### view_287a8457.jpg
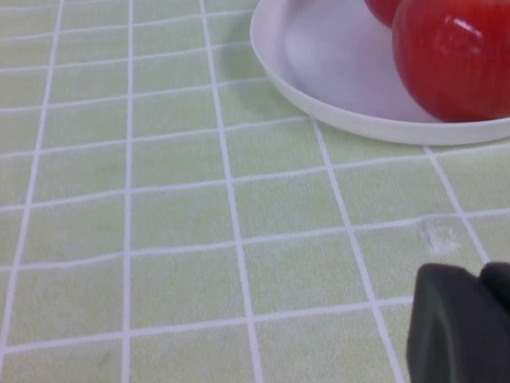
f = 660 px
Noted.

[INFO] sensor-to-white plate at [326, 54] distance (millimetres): 387
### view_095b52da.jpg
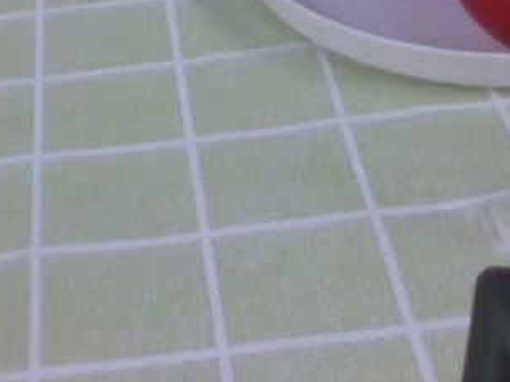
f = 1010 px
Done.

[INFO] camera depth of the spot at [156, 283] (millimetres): 279
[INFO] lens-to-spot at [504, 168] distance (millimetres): 303
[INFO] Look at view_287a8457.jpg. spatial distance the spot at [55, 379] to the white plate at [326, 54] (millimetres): 235
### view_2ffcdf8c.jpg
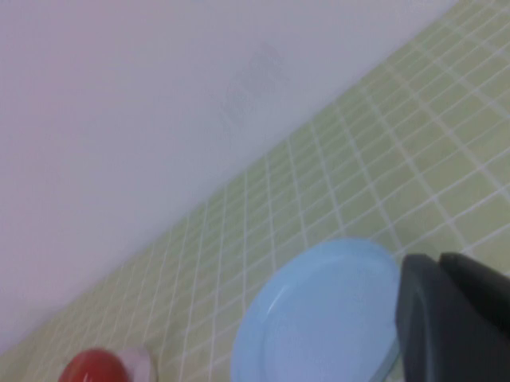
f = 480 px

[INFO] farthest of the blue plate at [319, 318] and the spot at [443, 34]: spot at [443, 34]
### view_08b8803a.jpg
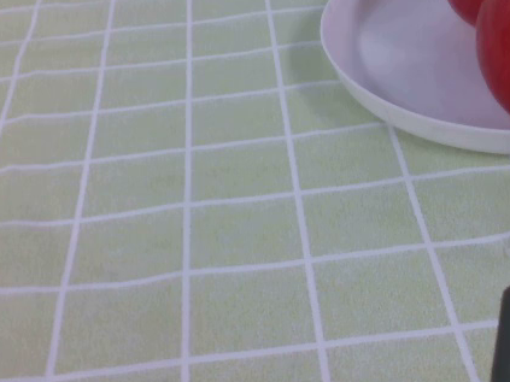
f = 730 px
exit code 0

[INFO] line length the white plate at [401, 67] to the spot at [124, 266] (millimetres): 177
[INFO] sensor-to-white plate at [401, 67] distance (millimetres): 375
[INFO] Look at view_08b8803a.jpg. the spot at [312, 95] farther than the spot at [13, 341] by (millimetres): 92
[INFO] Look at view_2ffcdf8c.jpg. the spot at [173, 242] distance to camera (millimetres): 836
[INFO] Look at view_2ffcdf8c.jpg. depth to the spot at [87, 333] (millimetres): 826
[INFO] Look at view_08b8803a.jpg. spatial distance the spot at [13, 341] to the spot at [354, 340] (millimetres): 128
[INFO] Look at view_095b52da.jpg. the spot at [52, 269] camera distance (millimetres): 284
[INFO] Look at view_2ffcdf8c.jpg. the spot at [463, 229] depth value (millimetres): 420
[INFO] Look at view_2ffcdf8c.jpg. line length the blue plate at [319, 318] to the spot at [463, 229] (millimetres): 153
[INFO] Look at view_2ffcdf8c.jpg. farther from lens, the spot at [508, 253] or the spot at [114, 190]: spot at [114, 190]
